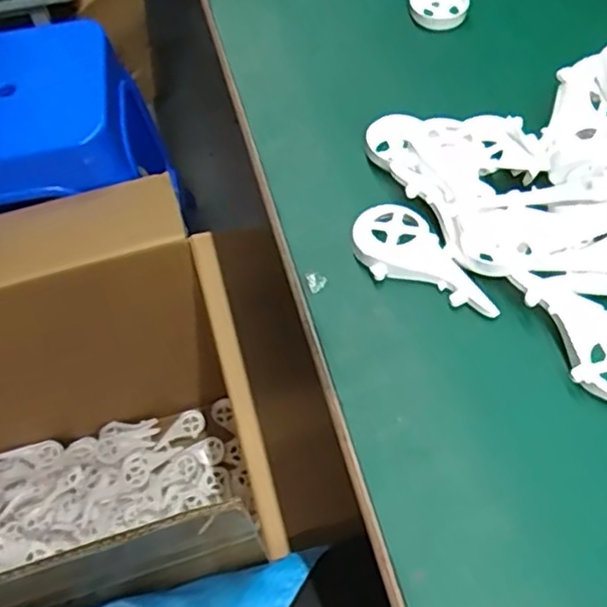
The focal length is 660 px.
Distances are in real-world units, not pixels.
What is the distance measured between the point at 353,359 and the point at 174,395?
31.83 inches

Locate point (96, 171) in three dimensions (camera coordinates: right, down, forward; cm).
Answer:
(-28.9, -18.5, 92.0)

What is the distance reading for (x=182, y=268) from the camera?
3.240 ft

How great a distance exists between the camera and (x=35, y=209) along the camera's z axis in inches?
35.81

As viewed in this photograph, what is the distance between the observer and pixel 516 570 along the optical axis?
0.304 m

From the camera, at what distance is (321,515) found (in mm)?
611

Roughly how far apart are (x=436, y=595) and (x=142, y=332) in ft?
2.683

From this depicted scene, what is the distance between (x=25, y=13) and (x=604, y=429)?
40.55 inches

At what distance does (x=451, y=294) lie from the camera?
0.374 meters

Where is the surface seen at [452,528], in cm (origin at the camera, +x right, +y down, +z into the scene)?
(7.0, 10.5, 31.1)

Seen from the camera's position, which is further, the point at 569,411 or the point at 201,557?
the point at 201,557

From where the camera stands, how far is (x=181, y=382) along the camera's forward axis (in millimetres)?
1110

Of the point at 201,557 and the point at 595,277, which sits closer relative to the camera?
the point at 595,277

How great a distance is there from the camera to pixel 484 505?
316 millimetres

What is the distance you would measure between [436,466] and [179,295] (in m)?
0.745

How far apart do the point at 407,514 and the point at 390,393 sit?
63mm

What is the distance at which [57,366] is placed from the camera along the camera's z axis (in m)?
1.052

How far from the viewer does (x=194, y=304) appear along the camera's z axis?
40.65 inches

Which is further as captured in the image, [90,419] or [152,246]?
[90,419]

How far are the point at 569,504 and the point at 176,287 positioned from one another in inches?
30.42

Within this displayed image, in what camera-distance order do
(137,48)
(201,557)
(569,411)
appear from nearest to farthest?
1. (569,411)
2. (201,557)
3. (137,48)

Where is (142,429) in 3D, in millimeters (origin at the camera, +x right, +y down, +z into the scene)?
(-266, 209, 1109)

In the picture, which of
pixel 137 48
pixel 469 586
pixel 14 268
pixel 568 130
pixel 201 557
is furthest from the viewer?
pixel 137 48
